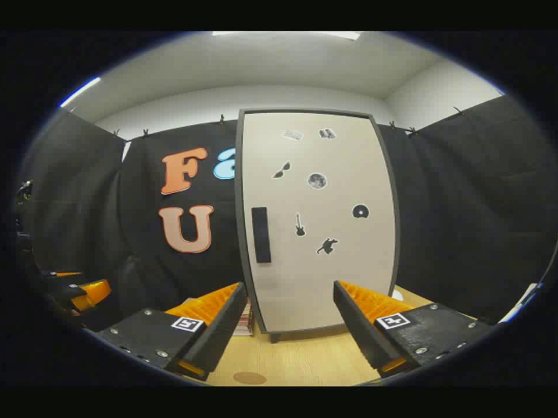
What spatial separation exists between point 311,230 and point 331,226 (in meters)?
0.047

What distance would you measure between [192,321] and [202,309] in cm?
2.7

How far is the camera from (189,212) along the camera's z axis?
90.4 centimetres

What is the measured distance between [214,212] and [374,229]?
828mm

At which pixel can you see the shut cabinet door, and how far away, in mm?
[319, 233], 400 mm

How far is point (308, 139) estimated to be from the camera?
405mm

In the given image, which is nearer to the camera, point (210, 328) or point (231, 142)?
point (210, 328)

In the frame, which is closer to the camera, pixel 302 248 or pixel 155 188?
pixel 302 248

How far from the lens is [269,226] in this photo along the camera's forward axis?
0.402 metres

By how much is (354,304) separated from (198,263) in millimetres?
1035

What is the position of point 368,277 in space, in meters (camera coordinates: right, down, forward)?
(0.242, 0.206, 0.393)

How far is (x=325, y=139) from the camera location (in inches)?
15.89

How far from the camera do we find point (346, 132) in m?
0.401

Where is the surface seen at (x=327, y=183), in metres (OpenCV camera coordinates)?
(0.113, -0.069, 0.402)

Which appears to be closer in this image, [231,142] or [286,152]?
[286,152]

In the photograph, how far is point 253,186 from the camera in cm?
40.5

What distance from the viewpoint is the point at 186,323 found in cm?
6.2

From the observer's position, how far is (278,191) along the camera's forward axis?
1.325 feet
